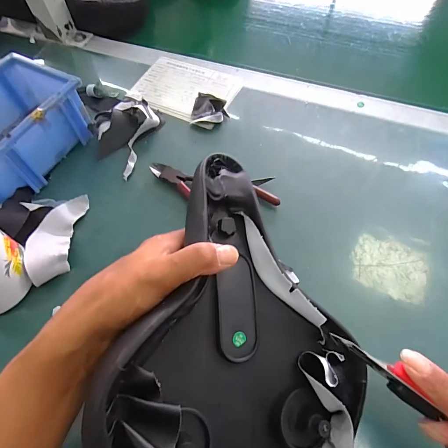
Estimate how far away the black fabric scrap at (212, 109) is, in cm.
44.3
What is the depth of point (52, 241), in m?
0.33
